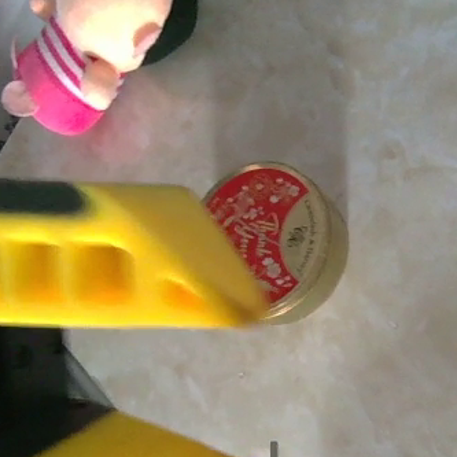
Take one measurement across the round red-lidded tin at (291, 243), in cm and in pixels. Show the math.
True size ≈ 9.7 cm
Edge pixels: (250, 166), (322, 302)
Apparent size = √((322 - 250)² + (302 - 166)²) = 154 px
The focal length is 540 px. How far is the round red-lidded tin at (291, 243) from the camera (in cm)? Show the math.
Depth = focal length × true size / apparent size = 540 × 9.7 / 154 = 34.0 cm
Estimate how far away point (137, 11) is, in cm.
38.2
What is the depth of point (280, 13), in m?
0.404
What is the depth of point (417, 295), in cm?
31.6
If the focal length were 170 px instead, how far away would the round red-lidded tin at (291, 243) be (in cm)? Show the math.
Depth = focal length × true size / apparent size = 170 × 9.7 / 154 = 10.7 cm
